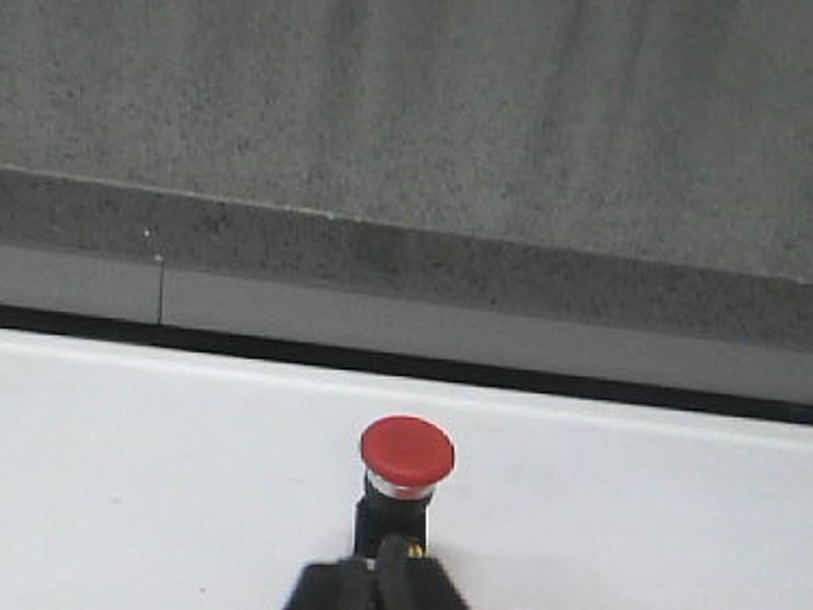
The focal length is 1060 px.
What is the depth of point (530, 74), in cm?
72.8
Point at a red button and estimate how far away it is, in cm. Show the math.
Location: (407, 453)
Endpoints: (362, 452), (452, 452)
Size in pixels = 452 - 362 = 90 px
Physical size ≈ 3.7 cm
Distance from the camera = focal length × physical size / size in pixels = 1060 × 3.7 / 90 = 43.6 cm
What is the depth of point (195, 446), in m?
0.515
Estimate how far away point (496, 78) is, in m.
0.713
